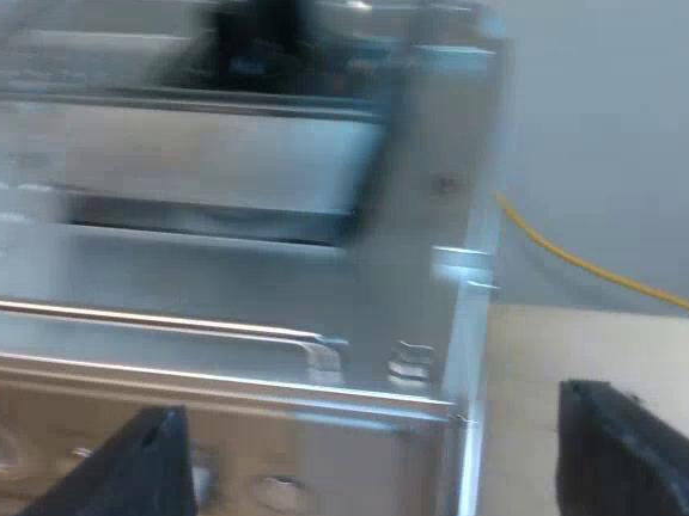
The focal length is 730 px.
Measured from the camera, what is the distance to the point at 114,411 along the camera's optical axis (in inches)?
8.60

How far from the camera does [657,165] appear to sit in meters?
1.05

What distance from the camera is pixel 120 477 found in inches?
3.35

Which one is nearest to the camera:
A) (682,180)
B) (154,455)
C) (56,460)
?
(154,455)

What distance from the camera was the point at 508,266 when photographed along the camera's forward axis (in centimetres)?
118.1

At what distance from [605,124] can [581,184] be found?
99 mm

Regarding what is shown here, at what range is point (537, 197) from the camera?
1.11m

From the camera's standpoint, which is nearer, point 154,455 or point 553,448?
point 154,455

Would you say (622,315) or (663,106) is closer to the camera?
(622,315)

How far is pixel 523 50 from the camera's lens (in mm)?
982

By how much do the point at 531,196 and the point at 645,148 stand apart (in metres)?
0.17

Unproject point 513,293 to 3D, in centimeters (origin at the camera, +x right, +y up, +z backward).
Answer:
(28.2, -5.9, -120.8)

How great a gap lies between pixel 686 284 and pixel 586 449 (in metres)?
1.19

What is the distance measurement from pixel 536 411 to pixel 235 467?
0.41m

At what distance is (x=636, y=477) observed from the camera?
0.09 m

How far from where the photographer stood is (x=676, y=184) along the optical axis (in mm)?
1066

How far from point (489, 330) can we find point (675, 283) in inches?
26.08

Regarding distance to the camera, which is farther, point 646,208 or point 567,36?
point 646,208

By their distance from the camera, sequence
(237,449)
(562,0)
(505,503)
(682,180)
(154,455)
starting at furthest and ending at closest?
(682,180), (562,0), (505,503), (237,449), (154,455)

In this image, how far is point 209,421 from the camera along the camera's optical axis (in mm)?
213

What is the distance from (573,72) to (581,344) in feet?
1.63

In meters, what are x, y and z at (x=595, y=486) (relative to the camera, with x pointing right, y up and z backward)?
(0.035, -0.032, -0.100)

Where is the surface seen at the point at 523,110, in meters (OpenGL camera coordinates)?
(0.252, 0.208, -1.032)
